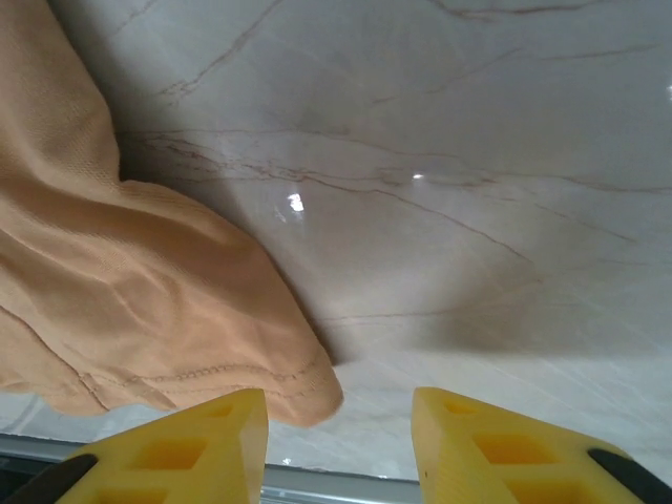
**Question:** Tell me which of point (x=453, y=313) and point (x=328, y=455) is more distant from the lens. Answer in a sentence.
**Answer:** My answer is point (x=328, y=455).

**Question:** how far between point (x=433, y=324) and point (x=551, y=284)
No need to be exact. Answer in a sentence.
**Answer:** I'd say 3 centimeters.

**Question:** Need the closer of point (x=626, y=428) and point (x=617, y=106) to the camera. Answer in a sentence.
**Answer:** The nearer one is point (x=617, y=106).

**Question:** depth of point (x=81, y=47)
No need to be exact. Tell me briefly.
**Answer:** Around 7 centimeters.

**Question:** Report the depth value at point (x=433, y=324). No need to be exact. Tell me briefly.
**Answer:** Somewhere near 9 centimeters.

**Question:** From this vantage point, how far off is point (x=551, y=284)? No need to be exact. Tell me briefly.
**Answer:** About 8 centimeters.

